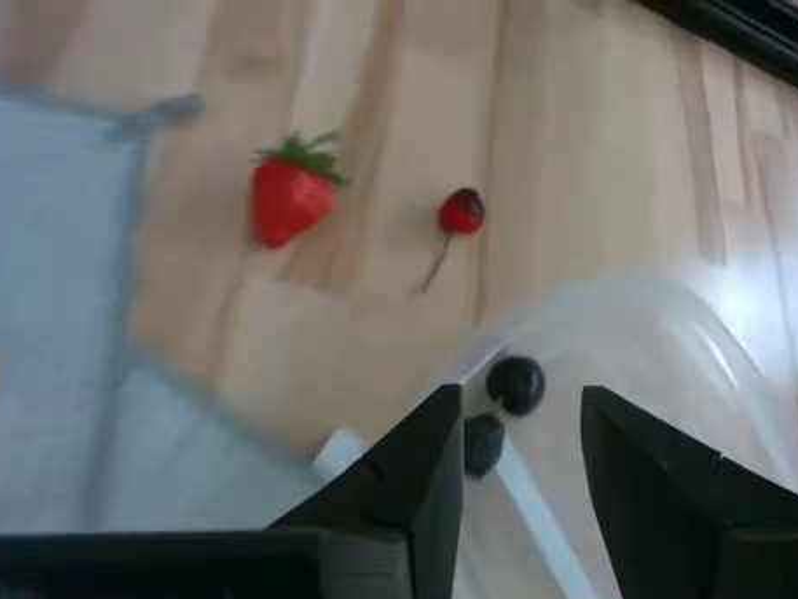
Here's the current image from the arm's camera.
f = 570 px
Input: If the strawberry seen at 287,192 were mistakenly moved to exactly where the cherry seen at 461,212 is, would it shift to the right or left?
Output: Right
Input: If a laser pointer's dot moved from the strawberry seen at 287,192 to the cherry seen at 461,212 on a screen displaying this picture, would it travel left or right?
Output: Right
